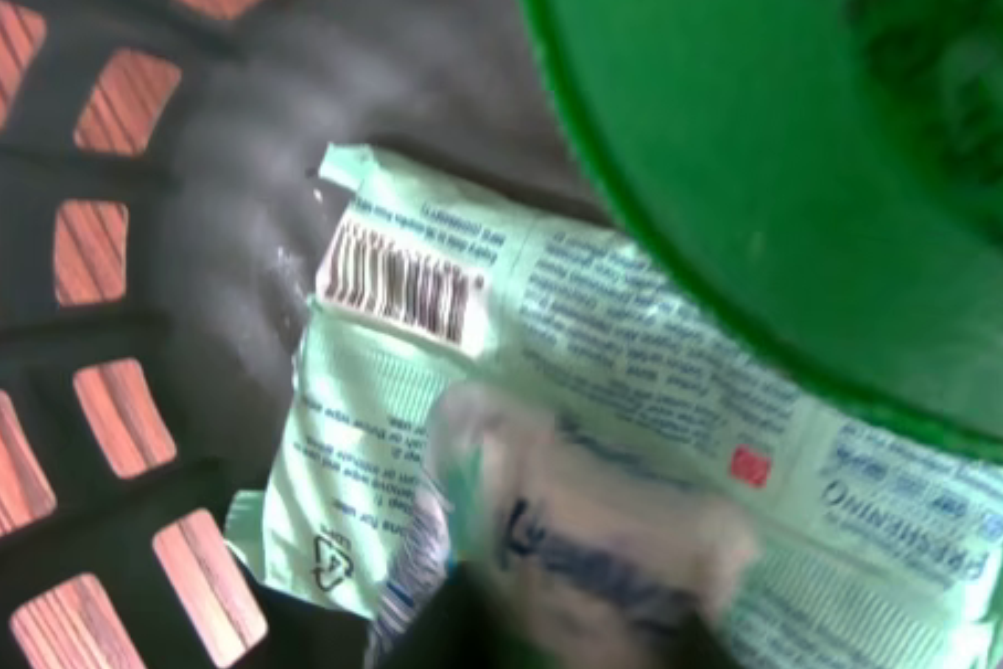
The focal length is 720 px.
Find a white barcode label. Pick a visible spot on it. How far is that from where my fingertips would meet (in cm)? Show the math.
Where the fingertips would meet: pixel (549, 602), depth ≈ 9.5 cm
White barcode label: pixel (389, 281), depth ≈ 11.2 cm
Ahead = object depth - fingertip depth = 11.2 - 9.5 = 1.7 cm
Right of the fingertips ≈ -2.5 cm
Down from the fingertips ≈ -4.4 cm
Distance = sqrt(ahead^2 + right^2 + down^2) = sqrt(1.7^2 + (-2.5)^2 + (-4.4)^2) = 5.3 cm
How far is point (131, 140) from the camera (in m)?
0.115
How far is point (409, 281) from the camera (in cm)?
11.1
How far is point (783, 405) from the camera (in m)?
0.095
